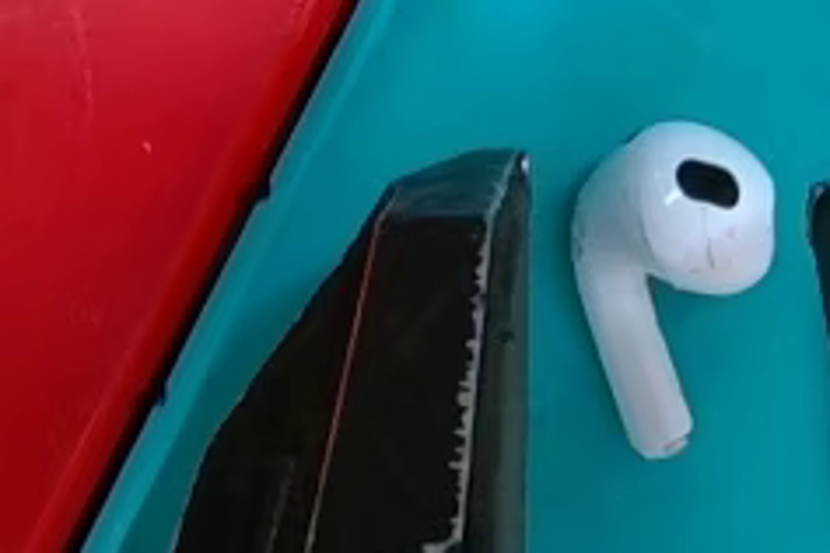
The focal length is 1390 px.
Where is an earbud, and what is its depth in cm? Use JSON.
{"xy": [681, 211], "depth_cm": 12.0}
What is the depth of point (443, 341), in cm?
7.2
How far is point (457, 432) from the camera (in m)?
0.066
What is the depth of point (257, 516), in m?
0.064
